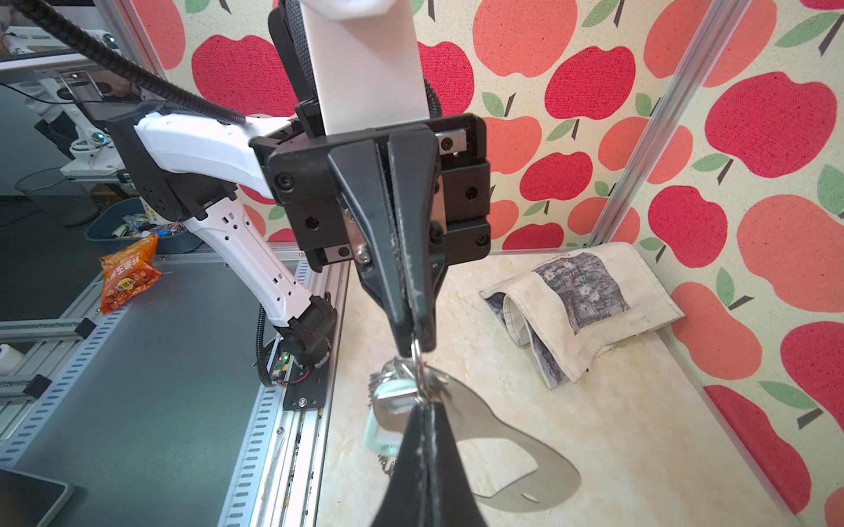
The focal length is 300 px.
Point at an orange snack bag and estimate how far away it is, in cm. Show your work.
Location: (130, 273)
Endpoints: (119, 252), (138, 293)
Span in pixels = sqrt((138 - 119)^2 + (293 - 252)^2) = 45 px
Physical span: about 9.9 cm
Depth = focal length * physical span / span in pixels = 300 * 9.9 / 45 = 66.0 cm
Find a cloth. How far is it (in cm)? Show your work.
Location: (590, 299)
Endpoints: (516, 343), (646, 264)
Span in pixels = sqrt((646 - 516)^2 + (343 - 264)^2) = 152 px
Physical span: about 34.8 cm
Depth = focal length * physical span / span in pixels = 300 * 34.8 / 152 = 68.7 cm
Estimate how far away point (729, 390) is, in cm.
55.2
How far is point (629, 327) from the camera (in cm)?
62.5
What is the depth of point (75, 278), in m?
0.711
